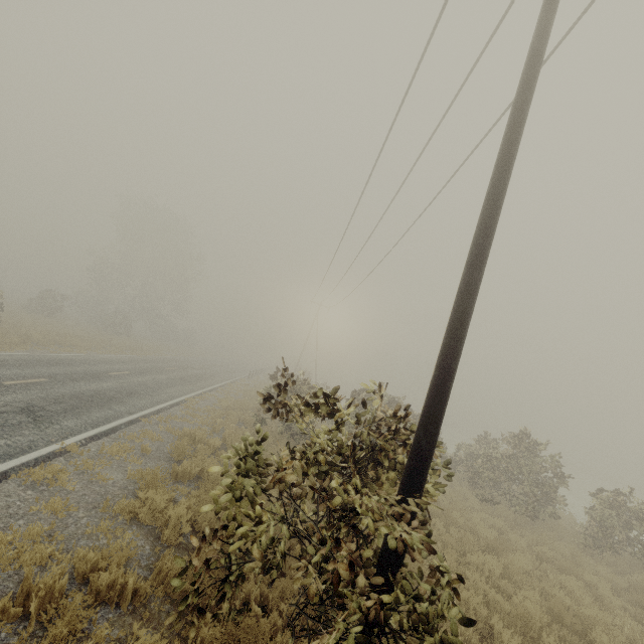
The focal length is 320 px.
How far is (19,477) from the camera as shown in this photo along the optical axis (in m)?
5.93

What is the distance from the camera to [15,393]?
9328mm

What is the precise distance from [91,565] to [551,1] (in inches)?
406

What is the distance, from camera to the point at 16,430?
7340 millimetres

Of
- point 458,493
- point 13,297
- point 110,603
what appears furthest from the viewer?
point 13,297

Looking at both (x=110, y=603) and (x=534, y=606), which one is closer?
(x=110, y=603)

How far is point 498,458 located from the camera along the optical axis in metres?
15.2

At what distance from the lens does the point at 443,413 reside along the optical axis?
153 inches

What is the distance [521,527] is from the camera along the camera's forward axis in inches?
479

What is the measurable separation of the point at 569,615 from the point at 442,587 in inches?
231

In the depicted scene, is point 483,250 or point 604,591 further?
point 604,591

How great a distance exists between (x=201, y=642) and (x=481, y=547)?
8.40 m

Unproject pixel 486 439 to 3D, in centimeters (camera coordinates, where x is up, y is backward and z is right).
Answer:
(-652, -1792, 916)

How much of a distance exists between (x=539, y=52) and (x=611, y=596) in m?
12.1

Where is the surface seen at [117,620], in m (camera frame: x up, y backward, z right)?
(-3.64, -3.93, -2.50)

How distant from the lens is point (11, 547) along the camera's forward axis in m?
4.46

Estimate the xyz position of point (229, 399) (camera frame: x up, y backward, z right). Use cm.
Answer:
(-484, -1998, -571)

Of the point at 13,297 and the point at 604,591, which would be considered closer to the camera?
the point at 604,591

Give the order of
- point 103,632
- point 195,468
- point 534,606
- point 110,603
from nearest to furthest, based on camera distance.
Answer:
point 103,632 → point 110,603 → point 534,606 → point 195,468

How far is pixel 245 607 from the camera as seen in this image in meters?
4.75

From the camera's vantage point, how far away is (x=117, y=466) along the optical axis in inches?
299
